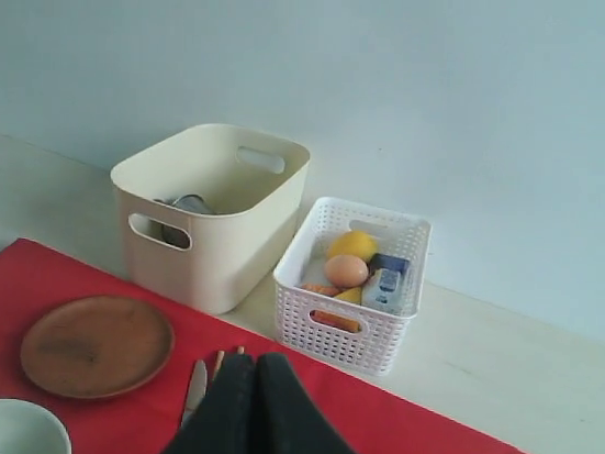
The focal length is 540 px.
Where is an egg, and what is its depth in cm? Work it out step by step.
Pixel: (345, 269)
Edges: (324, 272), (368, 272)
Size in pixels = 368 - 324 = 44 px
Actual size ≈ 5.3 cm
Distance from the camera = focal length * actual size / size in pixels = 540 * 5.3 / 44 = 65.0 cm
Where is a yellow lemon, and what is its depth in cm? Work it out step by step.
Pixel: (359, 244)
Edges: (333, 243), (377, 248)
Size in pixels = sqrt((377 - 333)^2 + (248 - 243)^2) = 44 px
Actual size ≈ 5.5 cm
Distance from the camera = focal length * actual size / size in pixels = 540 * 5.5 / 44 = 67.5 cm
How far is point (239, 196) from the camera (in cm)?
80.4
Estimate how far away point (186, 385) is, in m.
0.53
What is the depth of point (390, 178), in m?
0.68
